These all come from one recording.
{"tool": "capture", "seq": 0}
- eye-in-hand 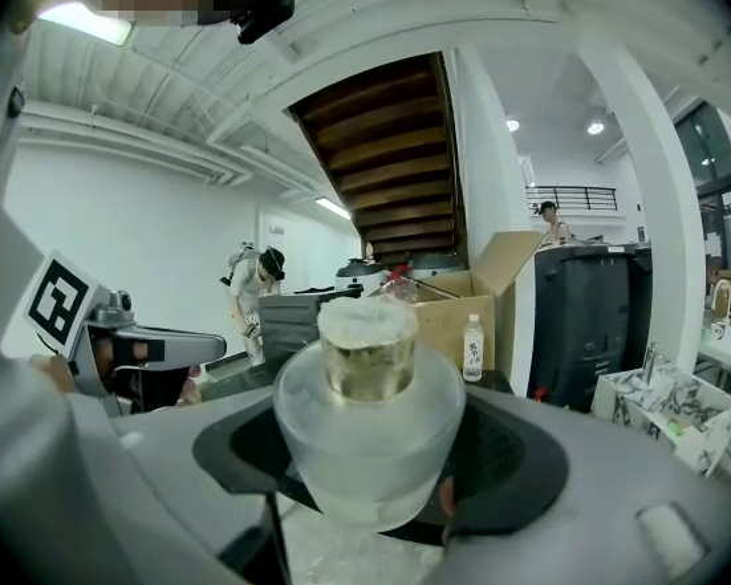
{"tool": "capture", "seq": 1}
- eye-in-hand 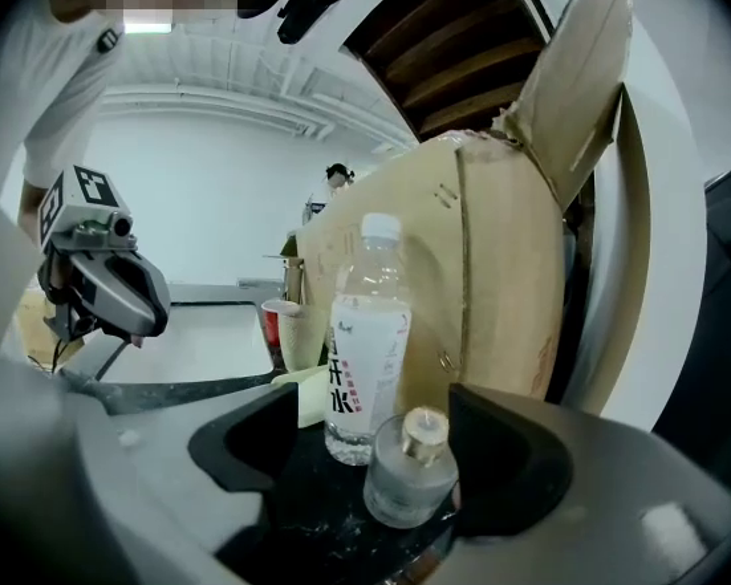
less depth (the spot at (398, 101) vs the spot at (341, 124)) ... spot at (398, 101)
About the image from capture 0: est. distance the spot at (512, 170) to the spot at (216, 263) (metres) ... 2.80
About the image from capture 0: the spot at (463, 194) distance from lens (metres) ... 2.25
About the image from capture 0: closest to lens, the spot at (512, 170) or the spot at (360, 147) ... spot at (512, 170)
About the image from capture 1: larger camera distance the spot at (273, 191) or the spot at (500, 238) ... spot at (273, 191)
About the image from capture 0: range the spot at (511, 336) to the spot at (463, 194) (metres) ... 2.12
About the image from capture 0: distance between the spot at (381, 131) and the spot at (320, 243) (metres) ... 2.61
